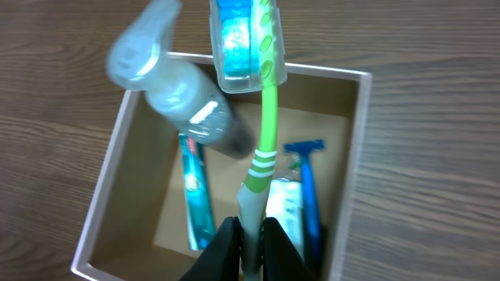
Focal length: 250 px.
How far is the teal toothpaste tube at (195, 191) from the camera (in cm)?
27.2
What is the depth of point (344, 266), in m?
0.24
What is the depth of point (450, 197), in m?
0.23
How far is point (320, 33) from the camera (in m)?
0.29
